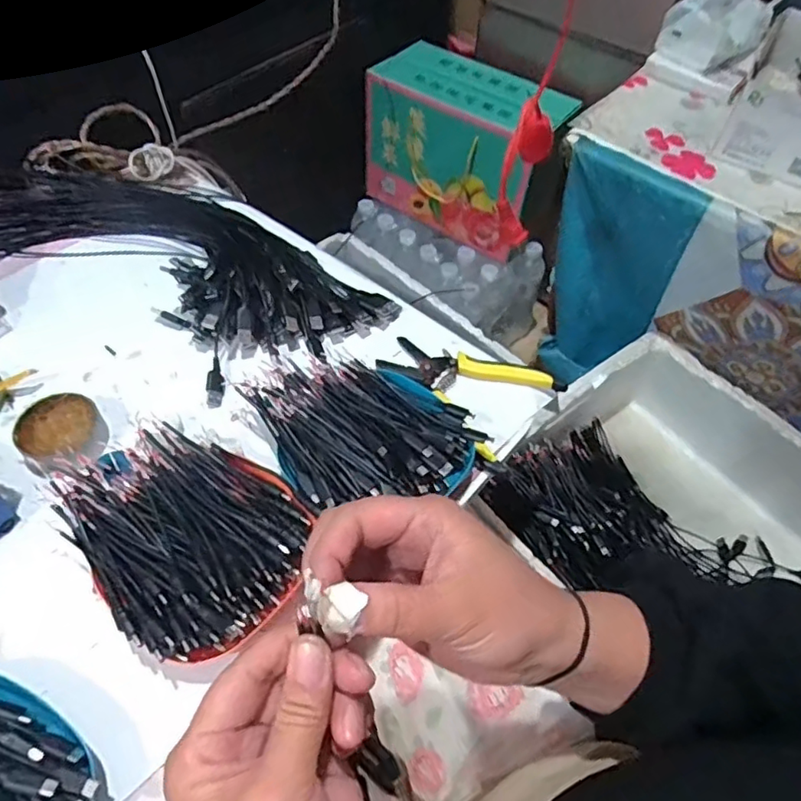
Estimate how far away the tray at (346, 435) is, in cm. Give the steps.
Edge pixels: (279, 459), (486, 435)
Actual size ≈ 17.2 cm
Apparent size = √((486 − 279)² + (459 − 435)²) = 208 px
Focal length ≈ 590 px
Depth = focal length × actual size ÷ apparent size = 590 × 17.2 ÷ 208 = 48.8 cm
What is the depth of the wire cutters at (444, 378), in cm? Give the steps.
Edge pixels: (377, 359), (496, 461)
Actual size ≈ 14.3 cm
Apparent size = √((496 − 377)² + (461 − 359)²) = 157 px
Depth = focal length × actual size ÷ apparent size = 590 × 14.3 ÷ 157 = 53.7 cm
